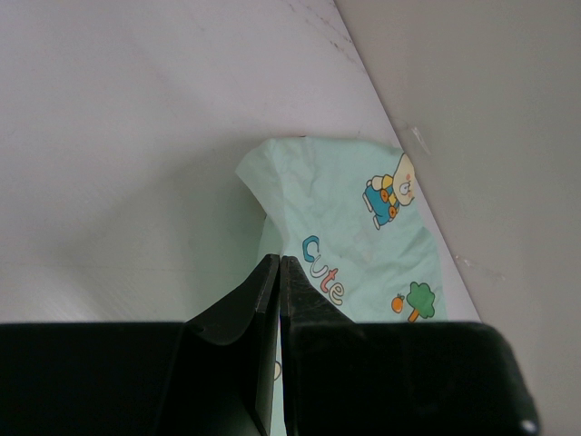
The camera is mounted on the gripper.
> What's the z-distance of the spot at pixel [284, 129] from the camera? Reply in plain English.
Looking through the camera, the spot at pixel [284, 129] is about 13.4in away.
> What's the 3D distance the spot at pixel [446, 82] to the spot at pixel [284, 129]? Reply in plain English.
The vector from the spot at pixel [446, 82] to the spot at pixel [284, 129] has a length of 7.5in.
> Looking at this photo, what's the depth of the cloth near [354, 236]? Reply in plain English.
The cloth near [354, 236] has a depth from the camera of 15.1in.
